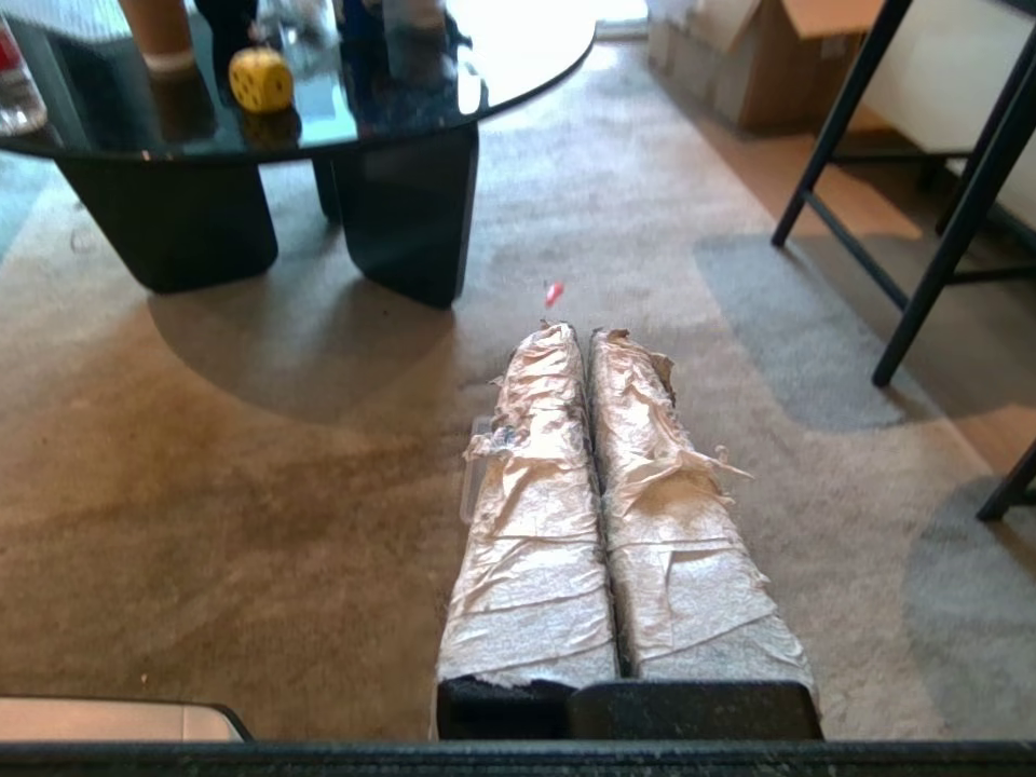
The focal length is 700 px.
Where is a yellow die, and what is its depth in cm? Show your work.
Location: (258, 73)
Opposite edges: (261, 48), (261, 112)
Apparent size = 112 - 48 = 64 px
Real size ≈ 6.8 cm
Distance from the camera = focal length · real size / apparent size = 700 · 6.8 / 64 = 74.4 cm
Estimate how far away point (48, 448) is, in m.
0.99
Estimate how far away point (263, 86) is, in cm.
75.0
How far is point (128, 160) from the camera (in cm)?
71.0
